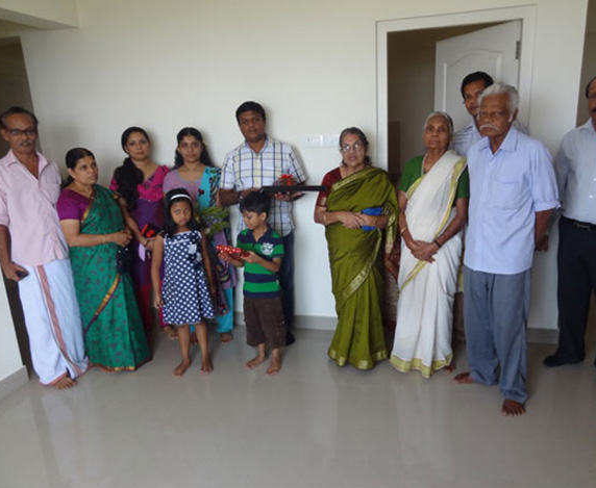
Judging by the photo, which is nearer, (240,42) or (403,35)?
(240,42)

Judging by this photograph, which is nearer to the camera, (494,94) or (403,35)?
(494,94)

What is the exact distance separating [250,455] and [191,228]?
4.38ft

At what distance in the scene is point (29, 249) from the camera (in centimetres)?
264

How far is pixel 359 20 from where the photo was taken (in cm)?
286

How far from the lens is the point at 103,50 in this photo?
11.1 feet

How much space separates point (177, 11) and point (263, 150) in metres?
1.15

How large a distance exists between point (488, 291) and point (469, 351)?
0.40 metres

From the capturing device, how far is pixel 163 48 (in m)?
3.24

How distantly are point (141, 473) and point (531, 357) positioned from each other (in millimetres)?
2310

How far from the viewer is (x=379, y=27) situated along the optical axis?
286cm

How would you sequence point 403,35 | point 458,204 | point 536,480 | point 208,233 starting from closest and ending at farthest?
point 536,480, point 458,204, point 208,233, point 403,35

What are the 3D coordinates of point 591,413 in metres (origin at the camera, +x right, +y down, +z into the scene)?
(1.45, 0.84, 2.25)

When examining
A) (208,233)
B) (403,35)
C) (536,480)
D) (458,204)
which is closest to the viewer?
(536,480)

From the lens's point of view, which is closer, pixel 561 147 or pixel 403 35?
pixel 561 147

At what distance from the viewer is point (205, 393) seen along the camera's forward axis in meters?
2.61

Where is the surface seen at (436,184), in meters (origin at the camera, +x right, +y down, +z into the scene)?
(0.74, -0.32, 2.44)

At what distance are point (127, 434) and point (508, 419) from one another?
1895 mm

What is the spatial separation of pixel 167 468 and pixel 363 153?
189 cm

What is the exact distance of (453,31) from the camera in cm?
483

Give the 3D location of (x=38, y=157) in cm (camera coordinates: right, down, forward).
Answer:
(-154, -51, 272)

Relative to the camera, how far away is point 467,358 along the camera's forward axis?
2741mm

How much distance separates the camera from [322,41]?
9.64 ft
